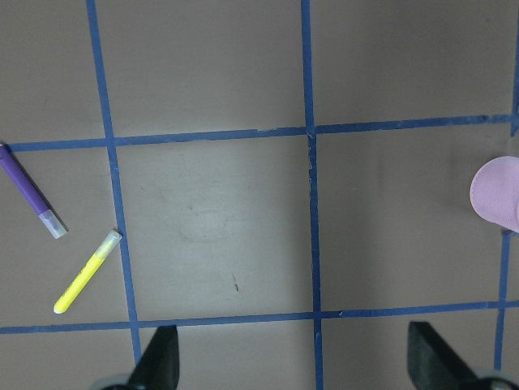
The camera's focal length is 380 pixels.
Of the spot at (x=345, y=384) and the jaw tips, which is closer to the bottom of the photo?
the spot at (x=345, y=384)

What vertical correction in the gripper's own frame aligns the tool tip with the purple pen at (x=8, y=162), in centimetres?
6.7 centimeters up

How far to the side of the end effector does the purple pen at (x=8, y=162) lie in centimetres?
31.7 centimeters to the left

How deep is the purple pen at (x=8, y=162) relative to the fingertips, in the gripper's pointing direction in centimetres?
29.7 centimeters

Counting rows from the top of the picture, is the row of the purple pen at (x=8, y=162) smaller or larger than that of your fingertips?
smaller

